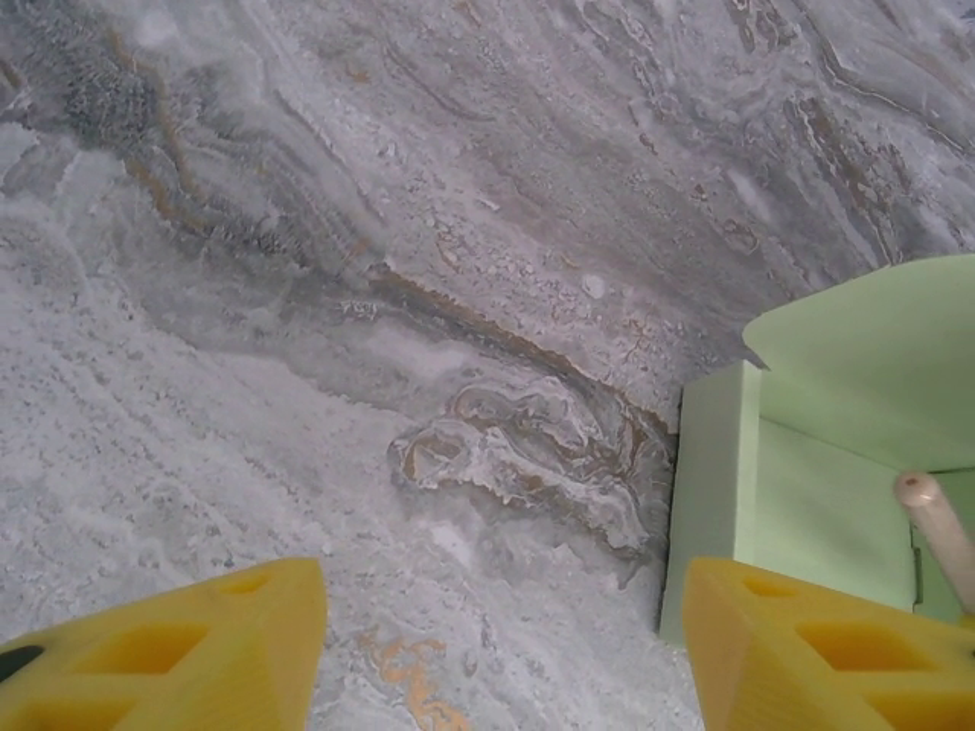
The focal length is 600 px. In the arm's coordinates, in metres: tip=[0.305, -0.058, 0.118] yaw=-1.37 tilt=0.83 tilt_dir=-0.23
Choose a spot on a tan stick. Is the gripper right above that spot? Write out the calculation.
Tan stick: pixel (919, 494)
Spot straight below the gripper: (362, 567)
Gap right in the picture ≈ 0.148 m
Gap up in the picture ≈ 0.022 m
Picture right, in the arm's axes = (cos(yaw), sin(yaw)) = (cos(-1.37), sin(-1.37)) = (0.199, -0.980)
Picture up, in the arm's axes = (-sin(yaw), cos(yaw)) = (0.980, 0.199)
Move = gap right × picture right + gap up × picture up = 0.148 × (0.199, -0.980) + 0.022 × (0.980, 0.199) = (0.051, -0.141) m
Target = tip + move = (0.305, -0.058) + (0.051, -0.141) = (0.356, -0.199) m
Length of the move = √(0.051² + (-0.141)²) = 0.150 m
Lined up (within 0.02 m)? 0.150 ≥ 0.02, so no
